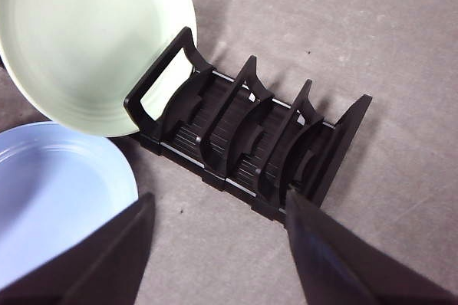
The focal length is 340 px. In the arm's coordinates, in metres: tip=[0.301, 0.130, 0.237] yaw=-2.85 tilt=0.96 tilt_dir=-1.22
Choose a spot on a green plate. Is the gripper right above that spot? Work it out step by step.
Green plate: pixel (90, 29)
Going straight down, the gripper lands at: (237, 289)
Error right in the picture ≈ -0.128 m
Error up in the picture ≈ 0.204 m
Picture right, in the arm's axes = (cos(yaw), sin(yaw)) = (cos(-2.85), sin(-2.85)) = (-0.958, -0.287)
Picture up, in the arm's axes = (-sin(yaw), cos(yaw)) = (0.287, -0.958)
Move = error right × picture right + error up × picture up = -0.128 × (-0.958, -0.287) + 0.204 × (0.287, -0.958) = (0.181, -0.159) m
Target = tip + move = (0.301, 0.130) + (0.181, -0.159) = (0.482, -0.029) m
Distance to move = √(0.181² + (-0.159)²) = 0.241 m
Lined up (within 0.02 m)? 0.241 ≥ 0.02, so no
